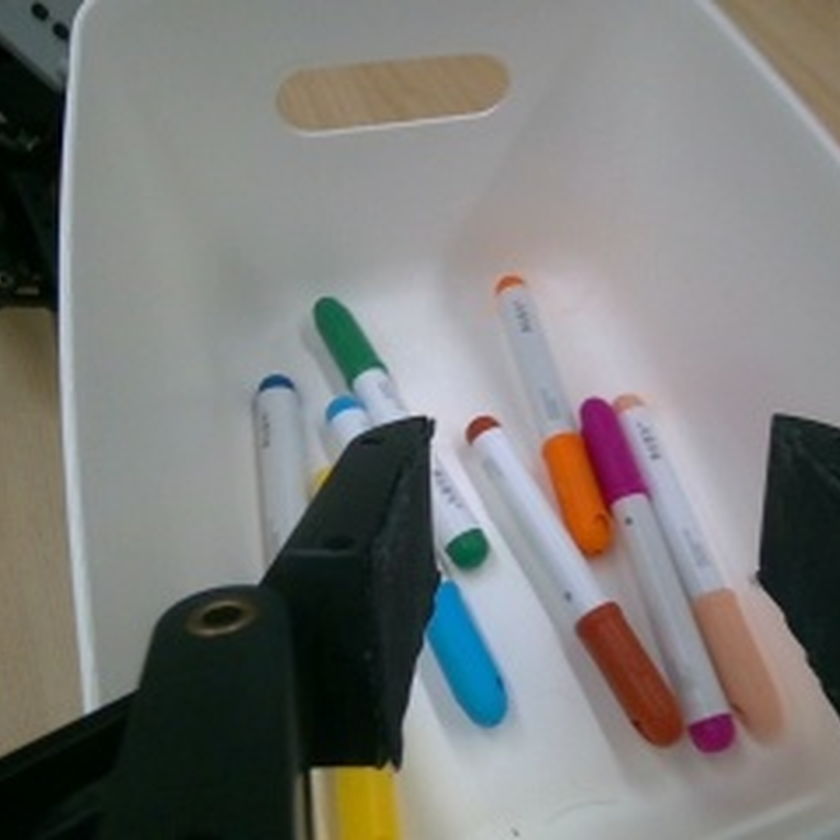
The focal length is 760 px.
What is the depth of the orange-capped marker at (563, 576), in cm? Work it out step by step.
Real span ≈ 13.1 cm
Edge pixels: (469, 432), (670, 739)
Apparent span = sqrt((670 - 469)^2 + (739 - 432)^2) = 367 px
Depth = focal length * real span / apparent span = 760 * 13.1 / 367 = 27.1 cm
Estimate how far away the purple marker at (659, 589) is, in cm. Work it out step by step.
Real span ≈ 13.2 cm
Edge pixels: (588, 399), (720, 750)
Apparent span = sqrt((720 - 588)^2 + (750 - 399)^2) = 375 px
Depth = focal length * real span / apparent span = 760 * 13.2 / 375 = 26.8 cm
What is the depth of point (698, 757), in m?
0.248
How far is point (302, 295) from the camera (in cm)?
31.6
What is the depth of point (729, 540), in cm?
28.2
